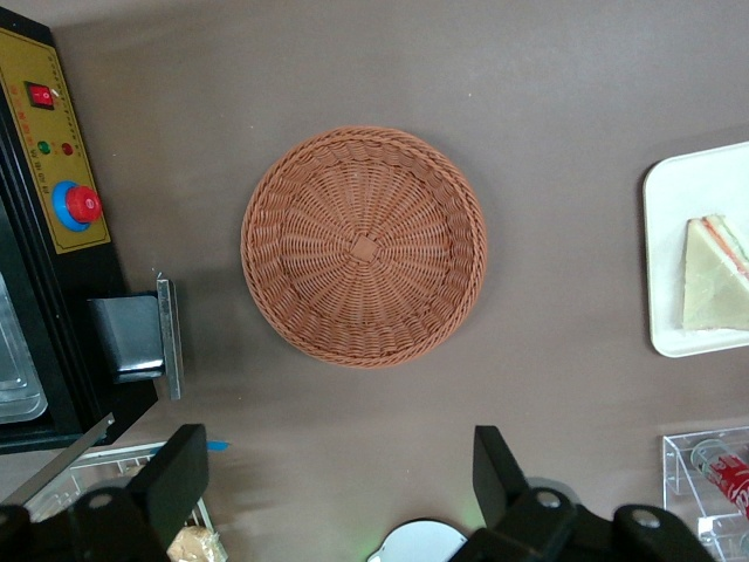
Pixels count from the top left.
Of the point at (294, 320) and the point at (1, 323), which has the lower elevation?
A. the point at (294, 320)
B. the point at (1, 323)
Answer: A
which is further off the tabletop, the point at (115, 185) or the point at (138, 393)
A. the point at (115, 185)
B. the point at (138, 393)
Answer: B
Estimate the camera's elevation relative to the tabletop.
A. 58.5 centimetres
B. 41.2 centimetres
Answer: A
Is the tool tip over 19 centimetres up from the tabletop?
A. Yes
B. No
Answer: A
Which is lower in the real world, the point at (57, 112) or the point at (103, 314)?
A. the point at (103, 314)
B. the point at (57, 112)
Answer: B
